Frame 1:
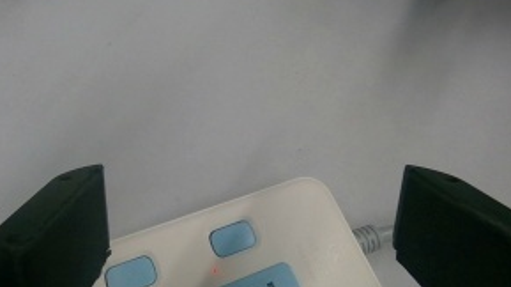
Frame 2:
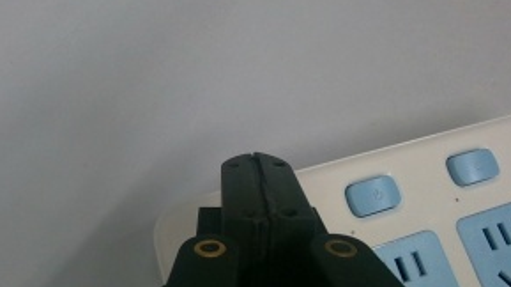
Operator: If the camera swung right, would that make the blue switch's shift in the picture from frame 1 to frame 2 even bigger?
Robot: No
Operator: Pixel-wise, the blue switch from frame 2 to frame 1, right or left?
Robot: Left
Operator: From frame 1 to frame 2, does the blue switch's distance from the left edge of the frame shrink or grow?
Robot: Grow
